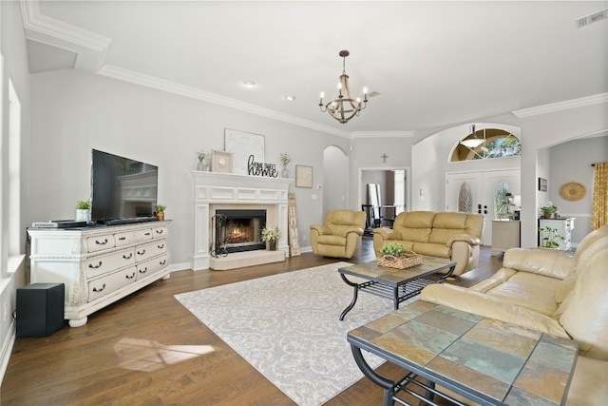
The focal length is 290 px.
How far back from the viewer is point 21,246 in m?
2.80

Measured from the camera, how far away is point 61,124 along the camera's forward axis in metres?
3.57

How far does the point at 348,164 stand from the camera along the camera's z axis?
774 cm

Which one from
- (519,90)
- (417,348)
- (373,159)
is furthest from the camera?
(373,159)

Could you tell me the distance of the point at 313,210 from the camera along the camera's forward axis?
6906 mm

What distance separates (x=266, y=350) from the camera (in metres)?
2.20

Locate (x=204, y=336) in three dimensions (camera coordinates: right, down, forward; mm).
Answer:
(-839, 1124, 2438)

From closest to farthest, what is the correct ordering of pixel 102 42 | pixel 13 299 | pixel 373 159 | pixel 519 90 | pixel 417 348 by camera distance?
pixel 417 348, pixel 13 299, pixel 102 42, pixel 519 90, pixel 373 159

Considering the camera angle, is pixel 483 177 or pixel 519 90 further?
pixel 483 177

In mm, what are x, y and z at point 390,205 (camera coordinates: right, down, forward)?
(3239, 106, 10750)

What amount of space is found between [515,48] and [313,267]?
4056 mm

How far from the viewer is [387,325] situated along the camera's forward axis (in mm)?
1266

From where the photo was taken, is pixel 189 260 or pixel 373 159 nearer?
pixel 189 260

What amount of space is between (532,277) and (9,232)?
4.77 metres

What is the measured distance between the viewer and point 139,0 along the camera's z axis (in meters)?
2.61

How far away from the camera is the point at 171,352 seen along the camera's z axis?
217 cm

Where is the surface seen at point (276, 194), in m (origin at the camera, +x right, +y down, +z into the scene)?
(-0.54, -0.17, 5.80)

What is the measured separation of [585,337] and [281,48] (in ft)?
11.6

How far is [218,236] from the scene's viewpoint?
5.13 meters

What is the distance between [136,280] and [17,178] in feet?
4.89

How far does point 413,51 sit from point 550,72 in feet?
7.16

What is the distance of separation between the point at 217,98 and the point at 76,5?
95.3 inches

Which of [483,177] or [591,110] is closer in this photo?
[591,110]
